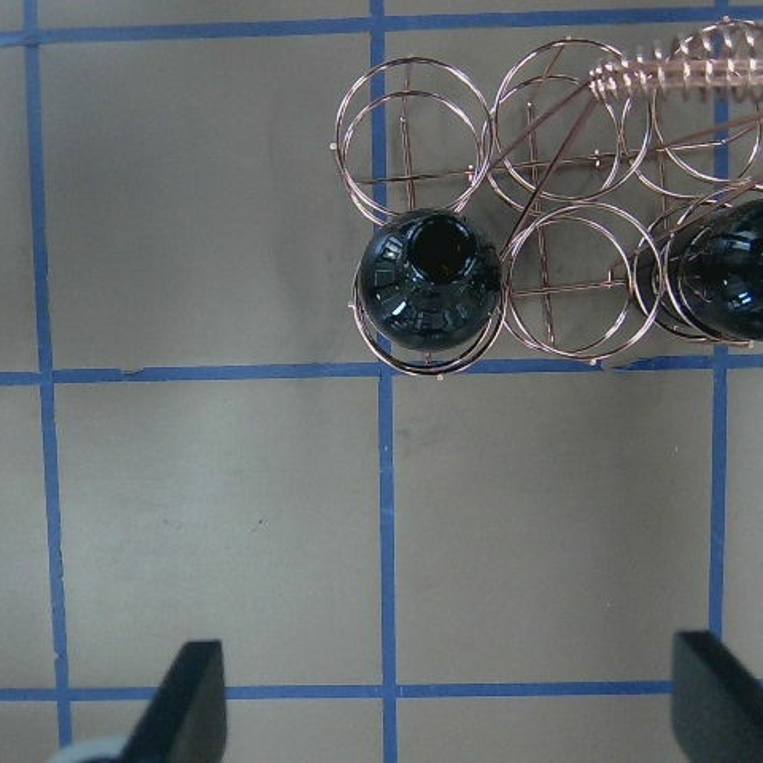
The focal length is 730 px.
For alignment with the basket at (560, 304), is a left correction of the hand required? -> nope
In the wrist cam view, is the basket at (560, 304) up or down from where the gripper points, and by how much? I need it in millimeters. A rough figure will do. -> up by 79
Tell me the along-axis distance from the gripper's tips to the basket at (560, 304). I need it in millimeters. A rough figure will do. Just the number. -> 369
